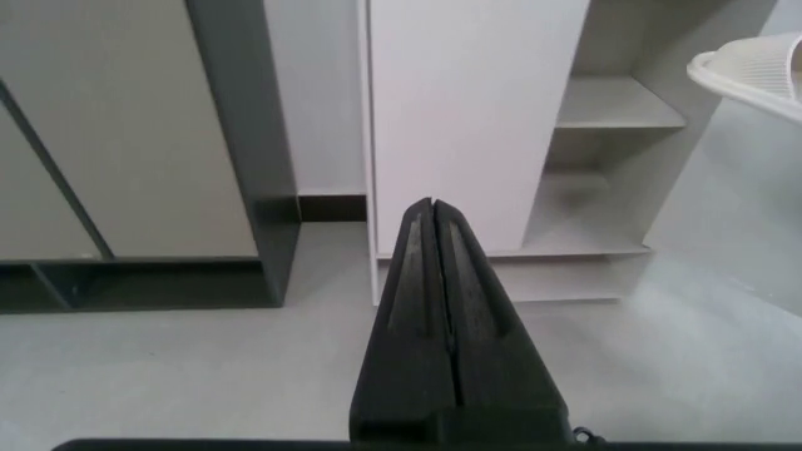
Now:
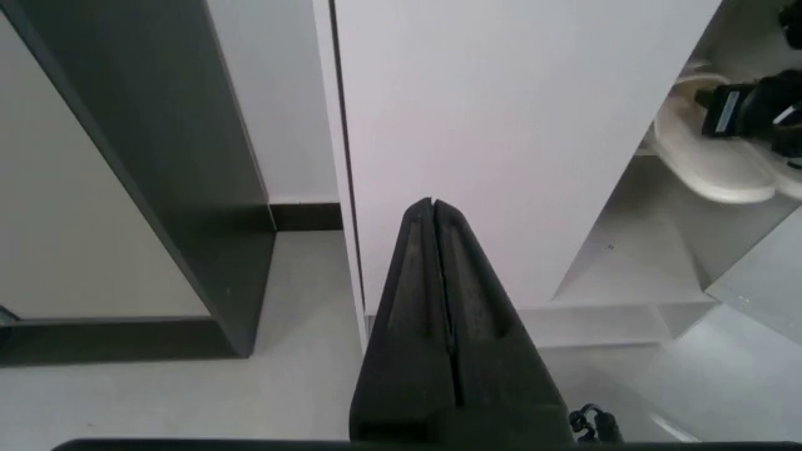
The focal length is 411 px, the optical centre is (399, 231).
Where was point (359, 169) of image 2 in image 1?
[376, 129]
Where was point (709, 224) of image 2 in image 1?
[640, 190]
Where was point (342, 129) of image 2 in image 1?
[366, 99]
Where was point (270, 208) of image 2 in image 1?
[298, 199]
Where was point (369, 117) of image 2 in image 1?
[383, 89]
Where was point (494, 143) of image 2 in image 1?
[465, 107]
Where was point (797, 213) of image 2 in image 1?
[687, 165]
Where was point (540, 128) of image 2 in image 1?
[495, 96]
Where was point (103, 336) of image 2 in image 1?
[161, 294]
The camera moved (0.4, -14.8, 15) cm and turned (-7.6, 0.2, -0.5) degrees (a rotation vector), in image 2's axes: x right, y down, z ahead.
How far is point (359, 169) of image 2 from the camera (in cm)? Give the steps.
Match in image 1: (376, 129)
Lens distortion: small
With the camera's turn undone = (376, 129) rotated by (7.6, -0.2, 0.5) degrees = (375, 69)
Parallax in y = 69 - 169 = -100 px
Pixels from centre = 69 - 231 = -162 px
Depth = (focal length * move down - pixels from centre * move ahead) / parallax = (411 * (-14.8) - (-162) * 15) / (-100) = (-6082.8 - (-2430)) / (-100) = -3652.8 / (-100) = 36.5 cm
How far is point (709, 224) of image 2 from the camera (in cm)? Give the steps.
Match in image 1: (640, 190)
Lens distortion: small
With the camera's turn undone = (640, 190) rotated by (7.6, -0.2, 0.5) degrees = (644, 136)
Parallax in y = 136 - 224 = -88 px
Pixels from centre = 136 - 231 = -95 px
Depth = (focal length * move down - pixels from centre * move ahead) / parallax = (411 * (-14.8) - (-95) * 15) / (-88) = (-6082.8 - (-1425)) / (-88) = -4657.8 / (-88) = 52.9 cm
